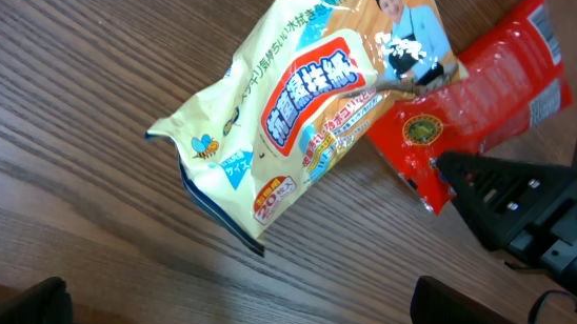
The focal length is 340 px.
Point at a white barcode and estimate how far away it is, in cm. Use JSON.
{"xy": [539, 20], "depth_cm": 24.9}
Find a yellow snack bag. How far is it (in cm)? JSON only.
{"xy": [344, 51], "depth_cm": 21.1}
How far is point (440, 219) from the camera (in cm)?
34.5
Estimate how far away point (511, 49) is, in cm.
25.1
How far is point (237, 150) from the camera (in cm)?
20.6
